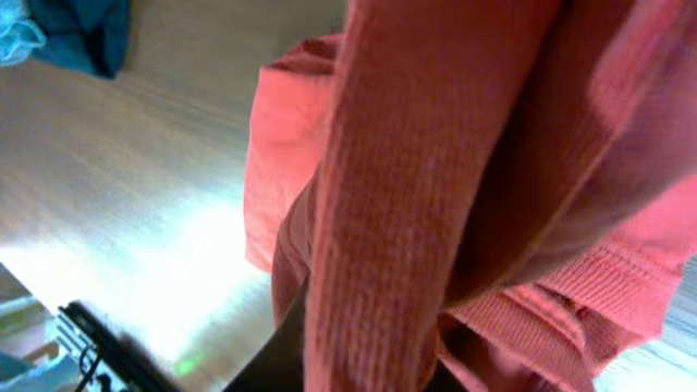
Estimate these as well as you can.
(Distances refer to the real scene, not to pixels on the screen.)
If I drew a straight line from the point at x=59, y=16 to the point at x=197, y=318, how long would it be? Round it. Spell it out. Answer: Thirty-two centimetres
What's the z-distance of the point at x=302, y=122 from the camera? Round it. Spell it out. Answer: Twenty-four centimetres
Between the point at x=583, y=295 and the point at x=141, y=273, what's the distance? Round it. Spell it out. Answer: Forty-four centimetres
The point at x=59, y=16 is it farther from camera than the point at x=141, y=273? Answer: Nope
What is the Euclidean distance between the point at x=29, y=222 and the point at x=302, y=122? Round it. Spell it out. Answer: Fifty-six centimetres
